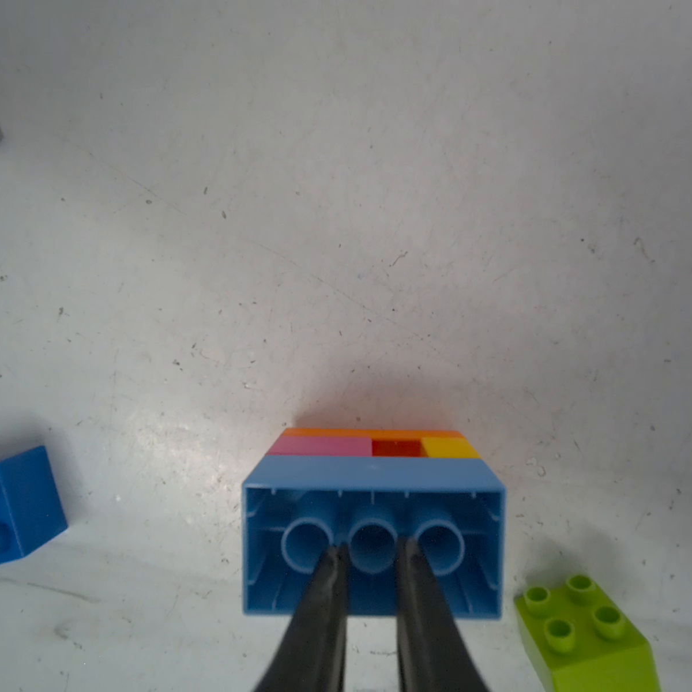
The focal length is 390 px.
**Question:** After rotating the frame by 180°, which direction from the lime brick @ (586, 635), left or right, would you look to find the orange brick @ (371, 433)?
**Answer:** right

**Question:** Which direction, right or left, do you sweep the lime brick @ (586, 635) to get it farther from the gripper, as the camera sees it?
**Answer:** right

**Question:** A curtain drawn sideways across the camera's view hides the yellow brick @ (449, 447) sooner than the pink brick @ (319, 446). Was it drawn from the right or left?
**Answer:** right

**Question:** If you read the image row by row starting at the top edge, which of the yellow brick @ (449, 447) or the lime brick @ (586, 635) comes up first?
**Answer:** the yellow brick

